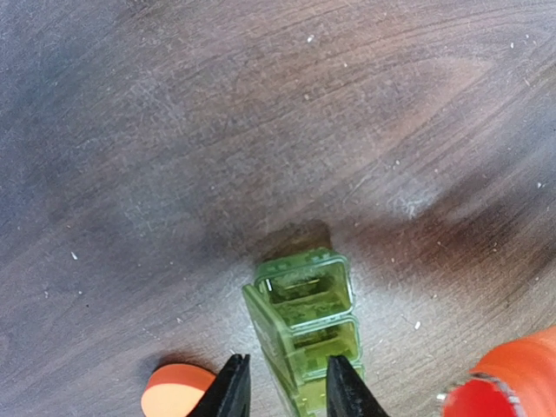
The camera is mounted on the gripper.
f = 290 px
Is the spot at (331,100) or is the spot at (509,286) the farther one from the camera? Answer in JSON. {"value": "spot at (509,286)"}
In this photo, does the spot at (387,238) lie less than 18 centimeters from the point the shot was taken from? Answer in JSON. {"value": true}
From this vantage point, how far off is the spot at (504,19)? (Unit: cm) Answer in JSON. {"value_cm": 11.8}
What depth does the camera see the spot at (268,224) at? (Unit: cm) Answer in JSON. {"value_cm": 13.2}
Depth of the spot at (216,190) from the viewer? (Unit: cm) Answer in JSON. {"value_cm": 12.7}
What's the distance to the spot at (342,261) from the camera position? (Unit: cm) Answer in JSON. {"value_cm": 12.1}
